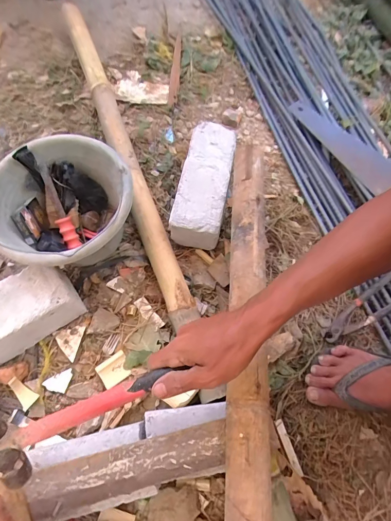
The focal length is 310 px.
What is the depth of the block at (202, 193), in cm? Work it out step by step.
Edge pixels: (214, 122), (189, 247)
Physical span ≈ 27.3 cm
Span in pixels = √((214 − 189)² + (247 − 122)²) = 127 px
Distance = focal length × physical span ÷ span in pixels = 310 × 27.3 ÷ 127 = 66.6 cm
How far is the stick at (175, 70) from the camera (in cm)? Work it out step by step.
Edge pixels: (180, 34), (171, 106)
Physical span ≈ 20.4 cm
Span in pixels = √((180 − 171)² + (106 − 34)²) = 73 px
Distance = focal length × physical span ÷ span in pixels = 310 × 20.4 ÷ 73 = 86.6 cm
